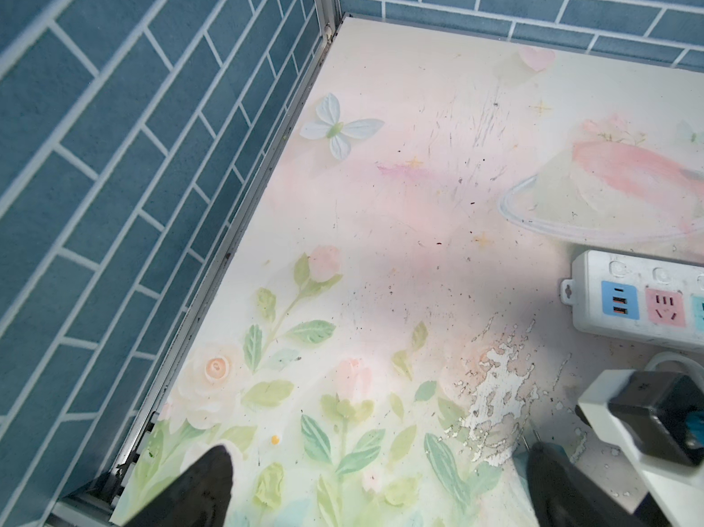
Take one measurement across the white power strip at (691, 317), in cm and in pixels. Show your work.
Physical span: about 8.4 cm
Edge pixels: (686, 349), (700, 267)
Span in pixels = sqrt((700 - 686)^2 + (349 - 267)^2) = 83 px
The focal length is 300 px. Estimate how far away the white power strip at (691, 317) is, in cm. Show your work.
Depth = focal length * physical span / span in pixels = 300 * 8.4 / 83 = 30.4 cm
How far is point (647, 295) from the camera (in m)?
0.306
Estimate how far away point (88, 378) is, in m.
0.293
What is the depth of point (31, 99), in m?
0.210
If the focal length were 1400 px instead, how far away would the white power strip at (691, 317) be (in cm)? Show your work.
Depth = focal length * physical span / span in pixels = 1400 * 8.4 / 83 = 141.7 cm
